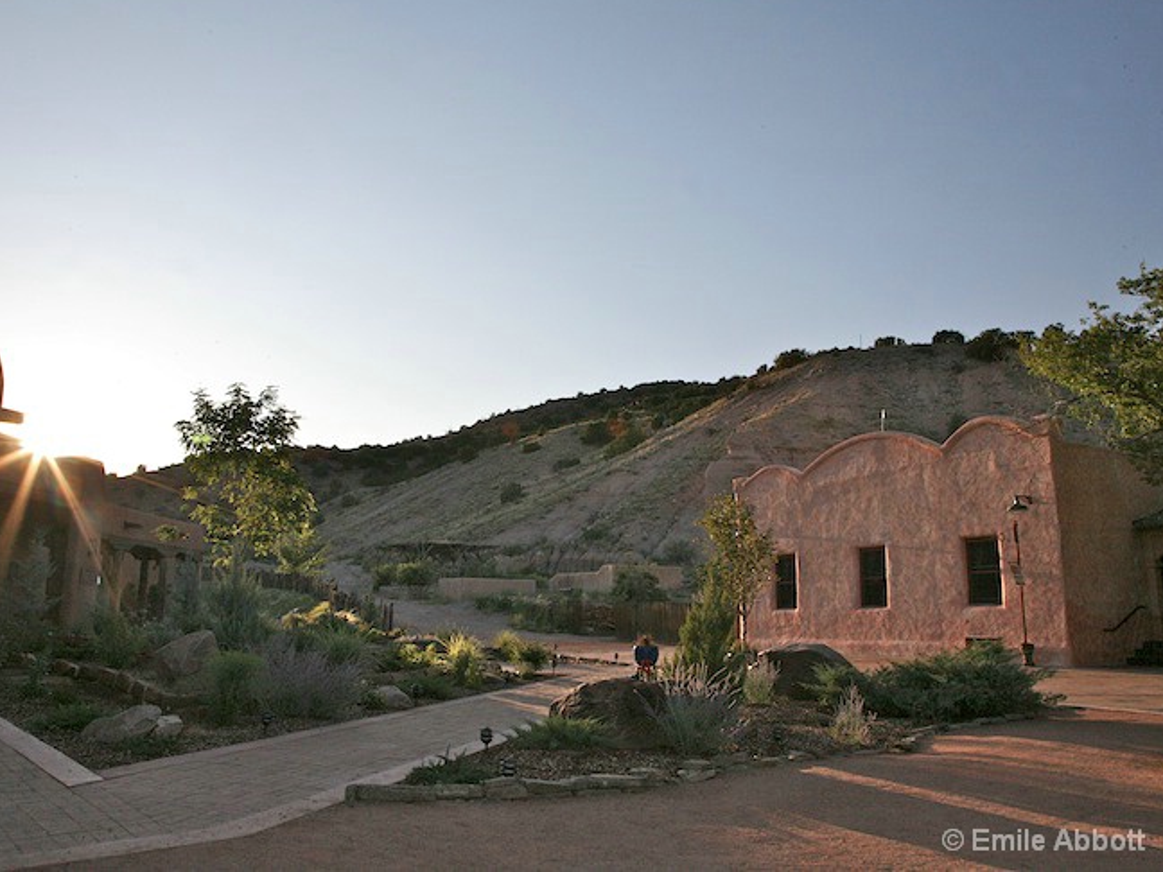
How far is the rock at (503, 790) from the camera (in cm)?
734.0
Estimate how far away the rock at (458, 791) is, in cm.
720.7
